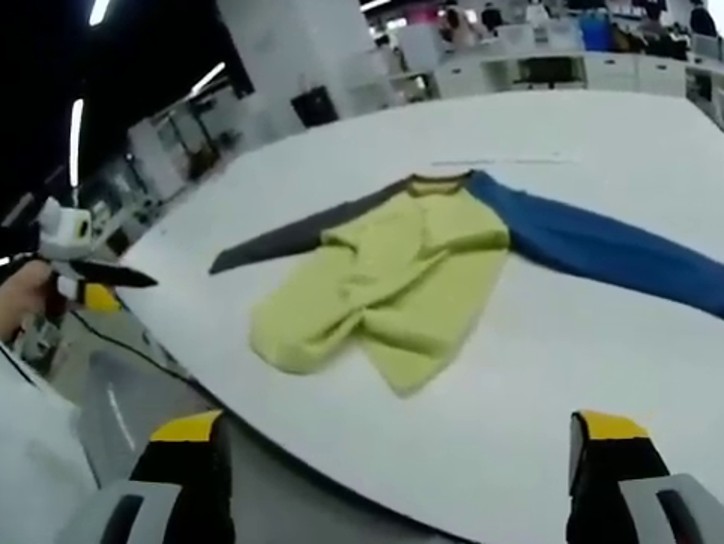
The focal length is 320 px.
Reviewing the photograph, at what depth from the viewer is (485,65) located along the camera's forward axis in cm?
196.6

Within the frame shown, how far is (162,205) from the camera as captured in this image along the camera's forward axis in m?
5.076

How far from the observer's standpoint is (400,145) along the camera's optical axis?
79.9cm

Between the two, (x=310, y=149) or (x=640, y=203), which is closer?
(x=640, y=203)

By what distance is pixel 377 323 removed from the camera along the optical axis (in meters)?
0.335

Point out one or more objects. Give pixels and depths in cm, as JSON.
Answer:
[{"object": "blue sleeve", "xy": [607, 254], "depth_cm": 28.3}, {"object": "grey sleeve", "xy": [292, 236], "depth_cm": 61.4}]

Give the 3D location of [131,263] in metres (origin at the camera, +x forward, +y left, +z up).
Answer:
(1.194, 1.076, 0.043)

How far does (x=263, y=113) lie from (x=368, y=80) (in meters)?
1.403

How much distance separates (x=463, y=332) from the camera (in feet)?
0.985

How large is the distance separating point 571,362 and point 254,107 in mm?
3926

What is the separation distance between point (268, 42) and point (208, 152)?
3.546 metres

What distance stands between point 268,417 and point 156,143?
21.024ft

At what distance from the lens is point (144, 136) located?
4.525 meters

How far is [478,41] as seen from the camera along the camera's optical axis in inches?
139.18

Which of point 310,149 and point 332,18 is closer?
point 310,149

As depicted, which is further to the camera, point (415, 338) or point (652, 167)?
point (652, 167)

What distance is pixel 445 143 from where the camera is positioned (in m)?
0.703

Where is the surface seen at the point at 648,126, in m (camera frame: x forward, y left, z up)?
(0.453, -0.648, 0.349)
